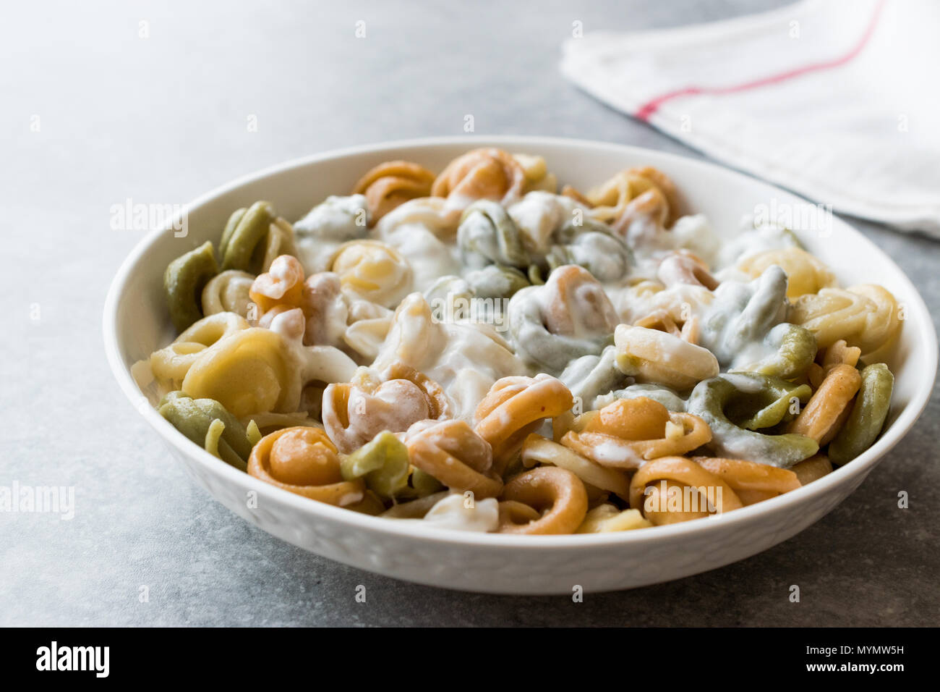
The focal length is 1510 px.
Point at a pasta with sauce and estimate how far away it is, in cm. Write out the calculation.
Pixel: (519, 351)
Opposite edges: (141, 363), (891, 374)
Apparent span = sqrt((891 - 141)^2 + (374 - 363)^2) = 750 px
Actual span ≈ 19.4 cm
Distance from the camera = focal length * actual span / apparent span = 1510 * 19.4 / 750 = 39.1 cm
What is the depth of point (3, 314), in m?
0.473
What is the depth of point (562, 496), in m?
0.344
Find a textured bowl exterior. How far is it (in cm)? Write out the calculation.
Pixel: (510, 550)
Opposite edges: (110, 357), (905, 425)
Apparent span = sqrt((905 - 110)^2 + (425 - 357)^2) = 798 px
Actual span ≈ 17.9 cm
Distance from the camera = focal length * actual span / apparent span = 1510 * 17.9 / 798 = 33.9 cm
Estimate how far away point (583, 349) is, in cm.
39.6
